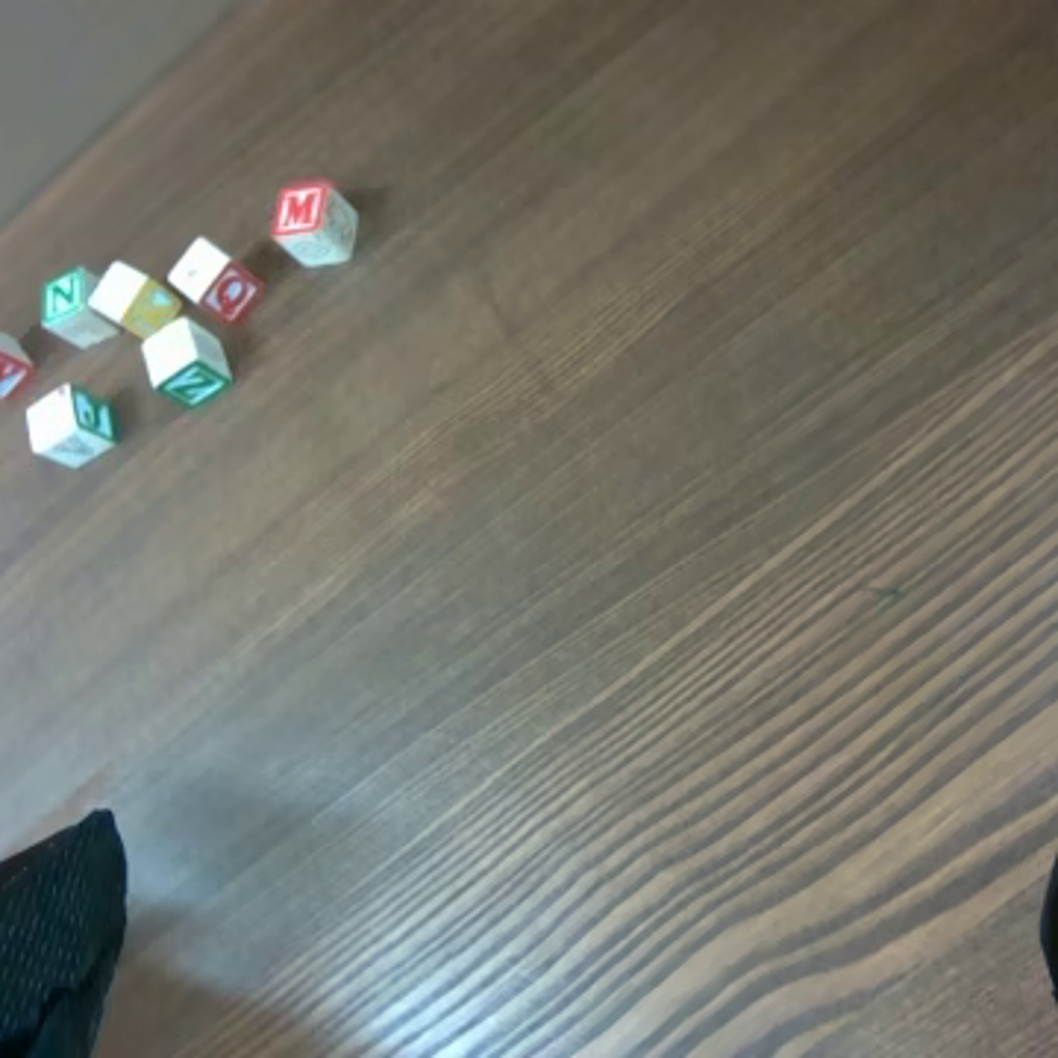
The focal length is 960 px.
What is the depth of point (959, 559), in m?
0.36
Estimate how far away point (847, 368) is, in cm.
39.9
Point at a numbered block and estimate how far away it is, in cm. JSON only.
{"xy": [315, 218], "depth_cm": 48.3}
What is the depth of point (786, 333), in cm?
41.4
